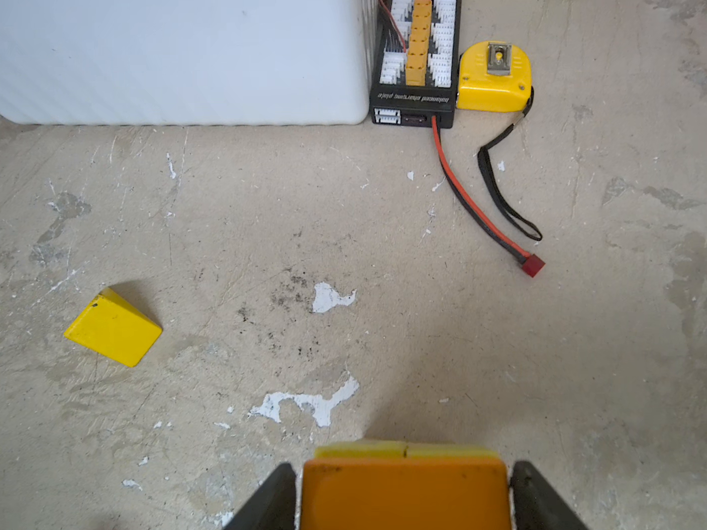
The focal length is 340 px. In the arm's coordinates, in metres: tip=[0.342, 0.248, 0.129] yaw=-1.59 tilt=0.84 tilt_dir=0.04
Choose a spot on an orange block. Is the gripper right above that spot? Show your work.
Orange block: at (406, 523)
Where the gripper would land: (398, 482)
Gap right in the image: about 0.003 m
Gap up in the image: about -0.008 m
Image right, in the arm's axes = (cos(yaw), sin(yaw)) = (cos(-1.59), sin(-1.59)) = (-0.019, -1.000)
Image up, in the arm's axes = (-sin(yaw), cos(yaw)) = (1.000, -0.019)
Move = gap right * image right + gap up * image up = 0.003 * (-0.019, -1.000) + (-0.008) * (1.000, -0.019) = (-0.008, -0.003) m
New position = tip + move = (0.342, 0.248) + (-0.008, -0.003) = (0.334, 0.245) m
Distance to move = sqrt((-0.008)^2 + (-0.003)^2) = 0.009 m
Lined up (within 0.02 m)? 0.009 < 0.02, so yes
